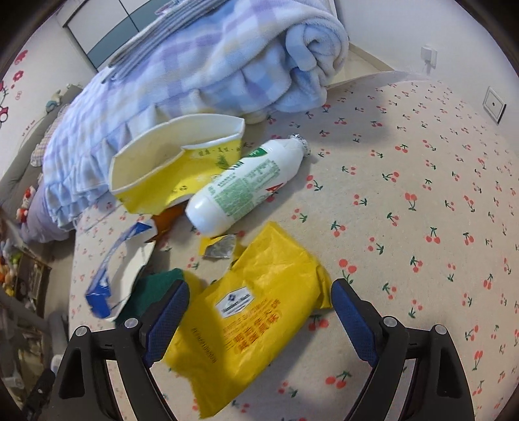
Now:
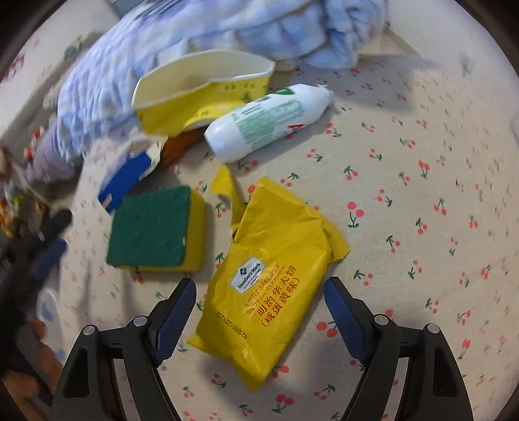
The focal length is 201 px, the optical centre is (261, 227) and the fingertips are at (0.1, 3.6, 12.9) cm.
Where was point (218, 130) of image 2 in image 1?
[198, 207]
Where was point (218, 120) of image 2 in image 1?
[196, 196]
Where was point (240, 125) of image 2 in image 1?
[218, 199]
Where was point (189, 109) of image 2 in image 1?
[168, 183]
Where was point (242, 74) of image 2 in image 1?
[214, 139]
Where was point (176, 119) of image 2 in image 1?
[157, 195]
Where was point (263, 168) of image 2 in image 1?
[249, 238]
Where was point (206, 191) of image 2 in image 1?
[198, 267]
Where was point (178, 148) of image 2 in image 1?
[164, 224]
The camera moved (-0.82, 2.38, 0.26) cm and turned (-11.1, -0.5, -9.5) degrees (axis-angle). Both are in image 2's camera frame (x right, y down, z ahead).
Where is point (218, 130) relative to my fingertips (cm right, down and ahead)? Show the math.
Match in image 1: (198, 207)
Lens distortion: too large to triangulate
Depth by eye ≈ 13.6 cm
Right of the camera ≈ -3.2 cm
Down from the camera ≈ -7.3 cm
Offset = (right, down, depth) - fingertips = (-3.2, -7.3, 13.6) - (0.1, 3.6, 12.9) = (-3.3, -10.9, 0.7) cm
Between the fingers? no
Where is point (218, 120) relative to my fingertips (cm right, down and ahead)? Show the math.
Match in image 1: (196, 196)
Lens distortion: too large to triangulate
Depth by eye ≈ 13.7 cm
Right of the camera ≈ -3.3 cm
Down from the camera ≈ -8.3 cm
Offset = (right, down, depth) - fingertips = (-3.3, -8.3, 13.7) - (0.1, 3.6, 12.9) = (-3.4, -11.9, 0.8) cm
Between the fingers? no
